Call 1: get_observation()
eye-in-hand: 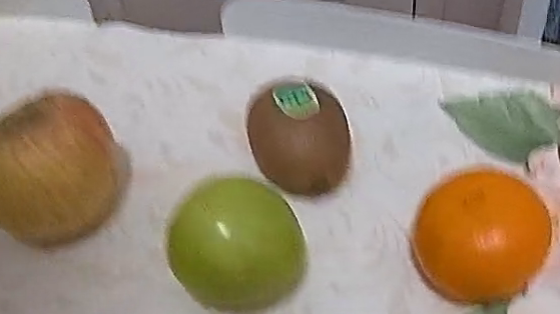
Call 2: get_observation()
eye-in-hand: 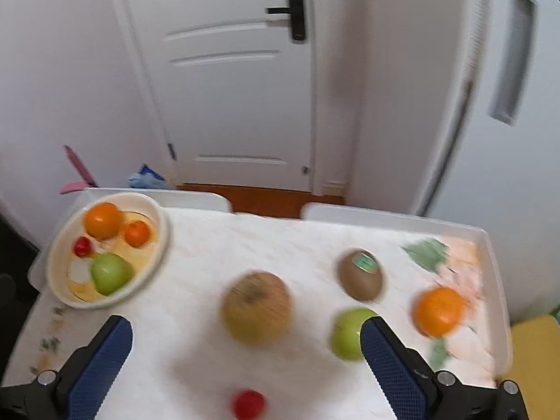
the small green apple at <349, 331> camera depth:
9 inches.
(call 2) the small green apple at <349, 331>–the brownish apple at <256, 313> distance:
3 inches.
